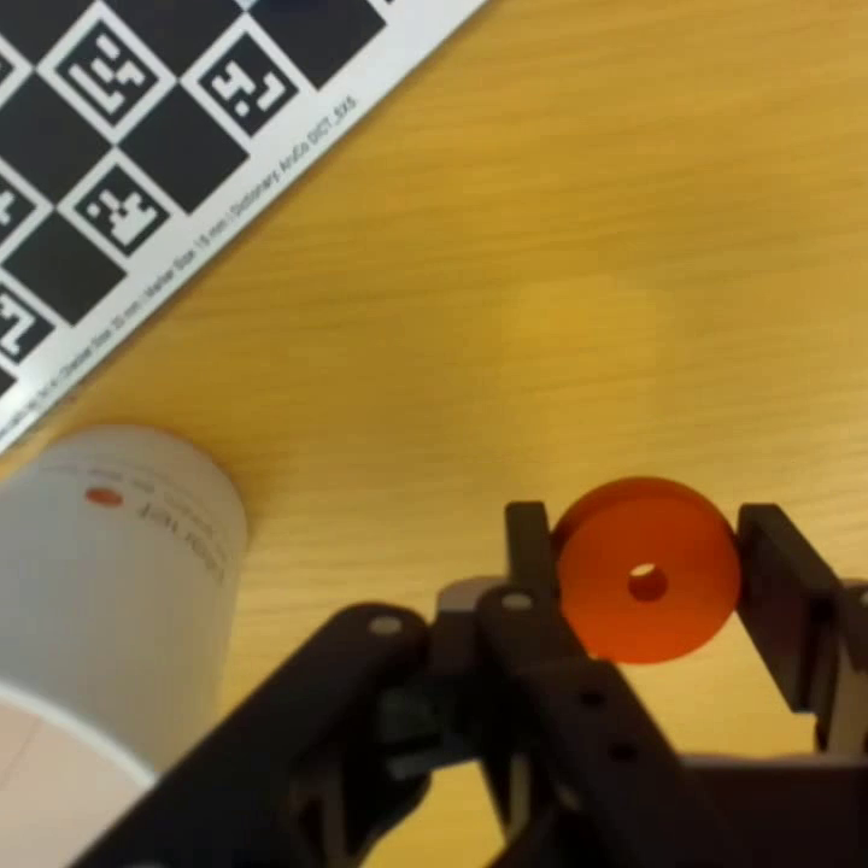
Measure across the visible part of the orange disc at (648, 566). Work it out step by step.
True size ≈ 3.6 cm
Edges: (636, 476), (661, 662)
Size in pixels = √((661 − 636)² + (662 − 476)²) = 188 px
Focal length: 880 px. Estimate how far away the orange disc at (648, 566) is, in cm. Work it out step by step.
Distance from the camera = focal length × true size ÷ size in pixels = 880 × 3.6 ÷ 188 = 16.9 cm
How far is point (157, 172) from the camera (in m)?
0.19
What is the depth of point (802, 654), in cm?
13.5
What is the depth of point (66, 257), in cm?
19.9
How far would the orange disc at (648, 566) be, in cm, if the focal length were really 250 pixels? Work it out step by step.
Distance from the camera = focal length × true size ÷ size in pixels = 250 × 3.6 ÷ 188 = 4.8 cm
